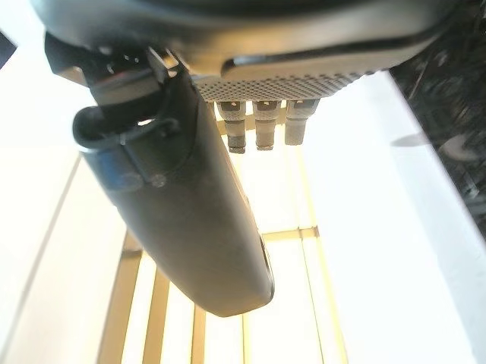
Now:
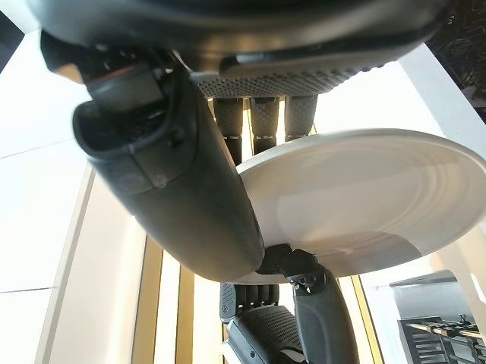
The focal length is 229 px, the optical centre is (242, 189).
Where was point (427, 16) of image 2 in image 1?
on the gripper
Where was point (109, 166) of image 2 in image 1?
on the gripper
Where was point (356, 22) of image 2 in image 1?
on the gripper
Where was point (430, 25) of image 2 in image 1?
on the gripper
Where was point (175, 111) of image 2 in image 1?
on the gripper
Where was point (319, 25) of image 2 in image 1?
on the gripper
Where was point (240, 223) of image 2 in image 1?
on the gripper
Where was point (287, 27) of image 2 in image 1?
on the gripper
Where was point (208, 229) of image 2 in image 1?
on the gripper
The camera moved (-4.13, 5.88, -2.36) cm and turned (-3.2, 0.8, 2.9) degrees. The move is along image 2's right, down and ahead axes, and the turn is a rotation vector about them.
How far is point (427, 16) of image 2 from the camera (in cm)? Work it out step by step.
Match in image 1: it moves with the camera, so can't triangulate
Depth by eye ≈ 4.0 cm
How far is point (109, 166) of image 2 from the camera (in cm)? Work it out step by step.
Match in image 1: it moves with the camera, so can't triangulate
Depth by eye ≈ 5.1 cm
